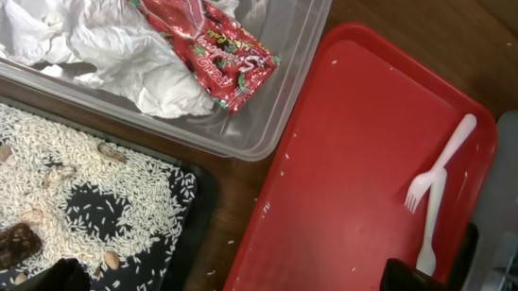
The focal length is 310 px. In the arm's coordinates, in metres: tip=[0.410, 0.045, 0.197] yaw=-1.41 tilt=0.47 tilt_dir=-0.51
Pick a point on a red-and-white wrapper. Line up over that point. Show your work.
Red-and-white wrapper: pixel (215, 42)
Going straight down, the gripper lands at: (168, 183)
Gap right in the image ≈ 0.031 m
Gap up in the image ≈ 0.115 m
Image right, in the arm's axes = (cos(yaw), sin(yaw)) = (cos(-1.41), sin(-1.41)) = (0.160, -0.987)
Image up, in the arm's axes = (-sin(yaw), cos(yaw)) = (0.987, 0.160)
Move = gap right × image right + gap up × image up = 0.031 × (0.160, -0.987) + 0.115 × (0.987, 0.160) = (0.118, -0.012) m
Goal = tip + move = (0.410, 0.045) + (0.118, -0.012) = (0.528, 0.033) m
Length of the move = √(0.118² + (-0.012)²) = 0.119 m
Lined up already (within 0.02 m)? 0.119 ≥ 0.02, so no
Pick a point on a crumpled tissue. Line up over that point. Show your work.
Crumpled tissue: pixel (94, 33)
Going straight down, the gripper lands at: (168, 183)
Gap right in the image ≈ -0.055 m
Gap up in the image ≈ 0.114 m
Image right, in the arm's axes = (cos(yaw), sin(yaw)) = (cos(-1.41), sin(-1.41)) = (0.160, -0.987)
Image up, in the arm's axes = (-sin(yaw), cos(yaw)) = (0.987, 0.160)
Move = gap right × image right + gap up × image up = -0.055 × (0.160, -0.987) + 0.114 × (0.987, 0.160) = (0.104, 0.073) m
Goal = tip + move = (0.410, 0.045) + (0.104, 0.073) = (0.514, 0.118) m
Length of the move = √(0.104² + 0.073²) = 0.127 m
Lined up already (within 0.02 m)? 0.127 ≥ 0.02, so no
